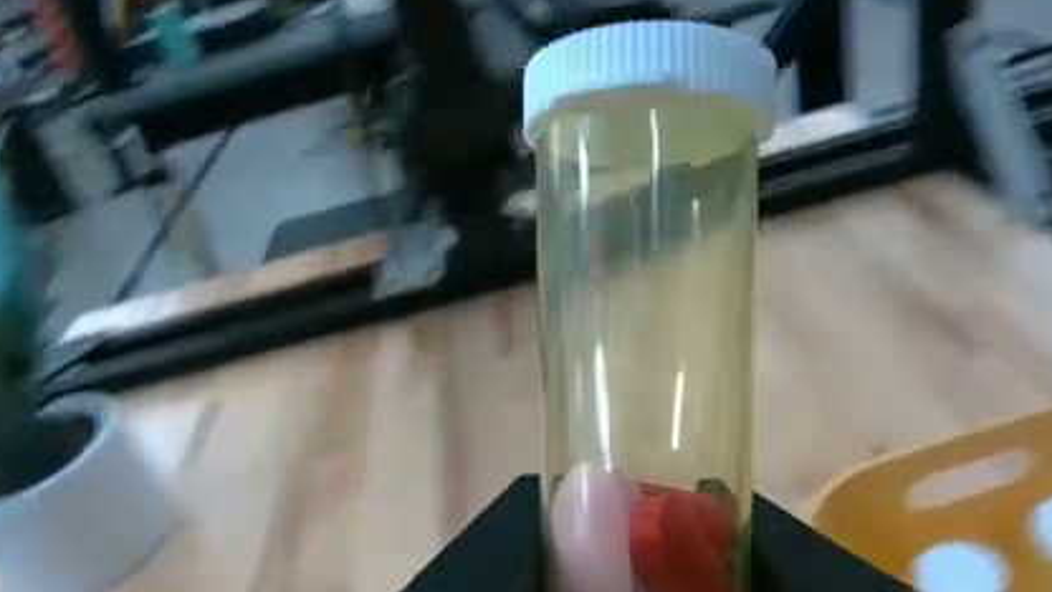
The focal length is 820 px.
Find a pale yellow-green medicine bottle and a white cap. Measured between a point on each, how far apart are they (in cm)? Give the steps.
Pale yellow-green medicine bottle: at (646, 107), depth ≈ 7.6 cm
White cap: at (691, 56), depth ≈ 7.3 cm
Gap in the image plane ≈ 0.5 cm
Depth gap = 7.6 - 7.3 = 0.3 cm
Distance = √(gap in the image plane² + depth gap²) = √(0.5² + 0.3²) = 0.6 cm
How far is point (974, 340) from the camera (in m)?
0.448
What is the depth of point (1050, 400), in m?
0.398
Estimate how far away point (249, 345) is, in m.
0.625
